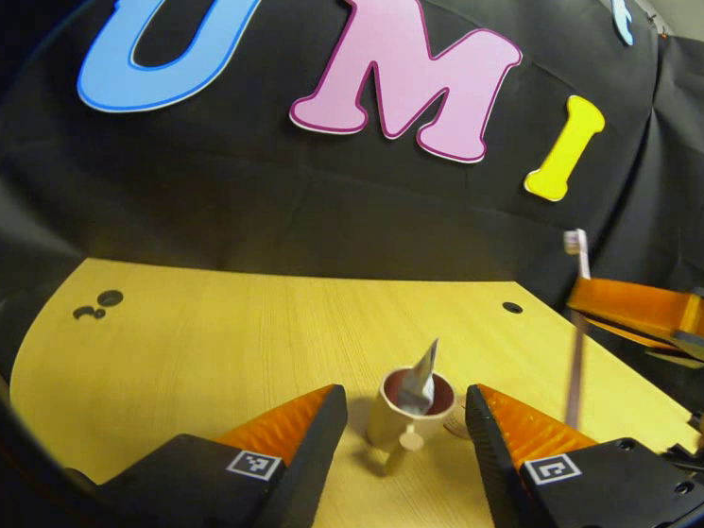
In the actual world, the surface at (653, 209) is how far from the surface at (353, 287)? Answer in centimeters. Looks like 92.3 cm.
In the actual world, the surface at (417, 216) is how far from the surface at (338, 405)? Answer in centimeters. Looks like 47.3 cm.
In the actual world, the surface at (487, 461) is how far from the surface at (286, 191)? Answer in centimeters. Looks like 48.1 cm.
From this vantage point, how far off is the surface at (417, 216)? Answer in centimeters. About 55.5 cm from the camera.
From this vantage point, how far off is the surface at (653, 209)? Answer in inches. 21.9 in or so.
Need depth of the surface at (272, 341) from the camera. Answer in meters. It's about 0.421 m away.
